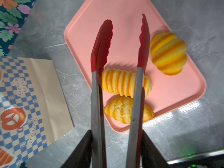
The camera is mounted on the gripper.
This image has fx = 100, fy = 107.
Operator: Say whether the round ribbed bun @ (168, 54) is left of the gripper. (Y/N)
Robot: N
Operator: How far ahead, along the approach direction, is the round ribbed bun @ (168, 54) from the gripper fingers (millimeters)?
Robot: 123 mm
